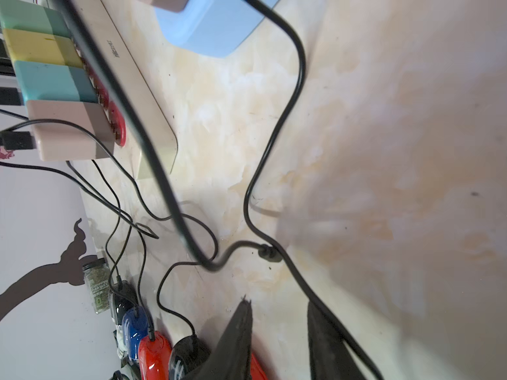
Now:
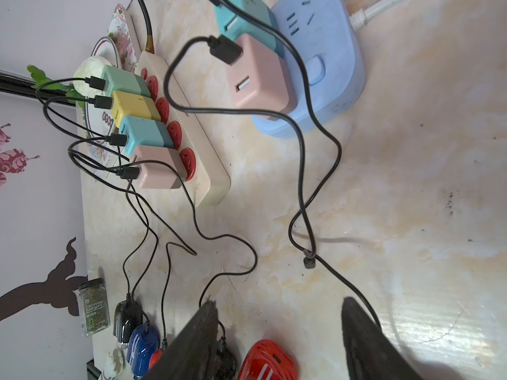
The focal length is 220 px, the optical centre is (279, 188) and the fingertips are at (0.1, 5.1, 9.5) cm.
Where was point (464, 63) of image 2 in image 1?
out of view
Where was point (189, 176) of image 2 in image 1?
[120, 139]
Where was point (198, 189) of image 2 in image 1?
[133, 156]
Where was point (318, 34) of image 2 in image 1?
out of view
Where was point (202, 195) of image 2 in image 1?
[137, 164]
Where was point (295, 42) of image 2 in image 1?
out of view
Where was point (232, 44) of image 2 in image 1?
out of view
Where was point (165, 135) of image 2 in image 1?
[83, 85]
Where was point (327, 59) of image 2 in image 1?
out of view
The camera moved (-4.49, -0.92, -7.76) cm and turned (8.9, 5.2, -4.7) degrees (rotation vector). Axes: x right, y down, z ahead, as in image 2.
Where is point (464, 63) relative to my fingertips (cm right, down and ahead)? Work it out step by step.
In image 1: out of view, so can't triangulate
Depth by eye ≈ 13.7 cm
Right of the camera ≈ 11.6 cm
Down from the camera ≈ -7.3 cm
From the fingertips = (right, down, depth) - fingertips = (11.6, -7.3, 13.7) - (0.1, 5.1, 9.5) = (11.5, -12.4, 4.2) cm
Between the fingers? no
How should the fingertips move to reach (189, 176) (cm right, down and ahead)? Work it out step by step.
In image 1: (120, 139)
Lens distortion: small
With the camera's turn undone = (120, 139) rotated by (-8.9, -5.2, 4.7) degrees = (96, 158)
Parallax in x = 96 - 189 = -93 px
Pixels from centre = 96 - 279 = -183 px
Depth = (focal length * move right - pixels from centre * move ahead) / parallax = (220 * (-4.49) - (-183) * (-7.76)) / (-93) = (-987.8 - 1420.08) / (-93) = -2407.88 / (-93) = 25.9 cm
Right of the camera = (x - centre x) * depth / focal length = (189 - 279) * 25.9 / 220 = -10.6 cm
Down from the camera = (y - centre y) * depth / focal length = (176 - 188) * 25.9 / 220 = -1.4 cm
From the fingertips = (right, down, depth) - fingertips = (-10.6, -1.4, 25.9) - (0.1, 5.1, 9.5) = (-10.7, -6.5, 16.4) cm
Between the fingers? no
